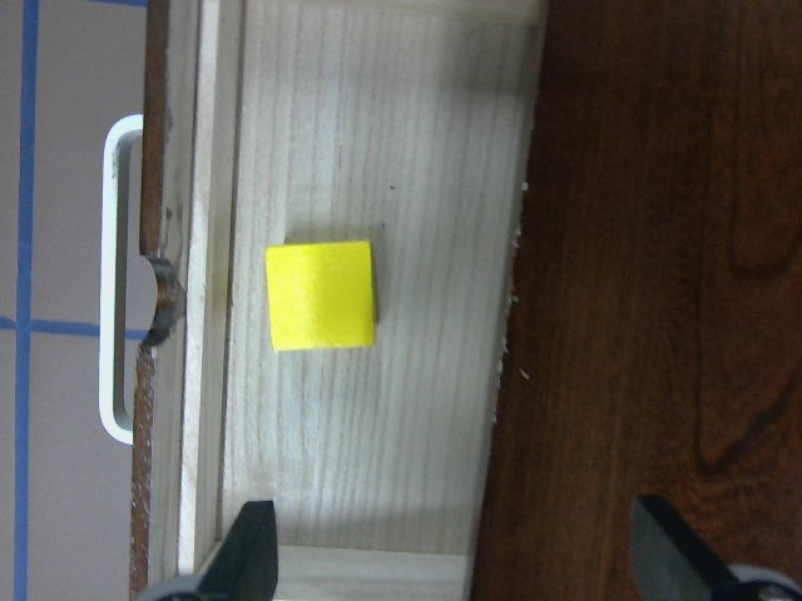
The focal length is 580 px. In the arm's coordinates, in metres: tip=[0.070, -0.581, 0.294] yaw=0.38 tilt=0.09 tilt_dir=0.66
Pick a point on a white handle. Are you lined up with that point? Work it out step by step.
White handle: at (127, 130)
Where the gripper would land: (402, 377)
Offset right in the image ~ -0.132 m
Offset up in the image ~ 0.131 m
Image right, in the arm's axes = (cos(yaw), sin(yaw)) = (cos(0.38), sin(0.38)) = (0.929, 0.371)
Image up, in the arm's axes = (-sin(yaw), cos(yaw)) = (-0.371, 0.929)
Move = offset right * image right + offset up * image up = -0.132 * (0.929, 0.371) + 0.131 * (-0.371, 0.929) = (-0.171, 0.073) m
Target = tip + move = (0.070, -0.581) + (-0.171, 0.073) = (-0.101, -0.508) m
Distance to move = sqrt((-0.171)**2 + 0.073**2) = 0.186 m
Lined up (within 0.02 m)? 0.186 >= 0.02, so no
